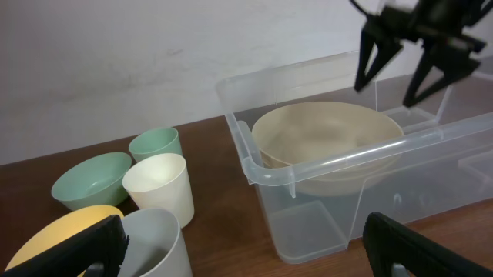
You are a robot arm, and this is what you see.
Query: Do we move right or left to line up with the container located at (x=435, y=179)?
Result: right
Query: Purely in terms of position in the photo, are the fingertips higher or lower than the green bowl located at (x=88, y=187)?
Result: lower
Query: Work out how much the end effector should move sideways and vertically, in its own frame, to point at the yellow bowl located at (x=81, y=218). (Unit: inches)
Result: left 8.3 inches / down 6.2 inches
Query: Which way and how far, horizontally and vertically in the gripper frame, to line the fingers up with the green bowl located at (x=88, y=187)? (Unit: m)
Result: left 0.278 meters / down 0.194 meters
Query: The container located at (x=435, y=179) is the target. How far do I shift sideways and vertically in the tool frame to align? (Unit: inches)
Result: right 7.2 inches / down 2.7 inches
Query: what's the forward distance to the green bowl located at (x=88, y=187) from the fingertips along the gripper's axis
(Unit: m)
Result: around 0.280 meters
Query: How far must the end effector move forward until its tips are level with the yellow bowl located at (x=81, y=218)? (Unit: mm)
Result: around 167 millimeters
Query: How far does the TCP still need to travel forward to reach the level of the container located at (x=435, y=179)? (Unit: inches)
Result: around 5.0 inches
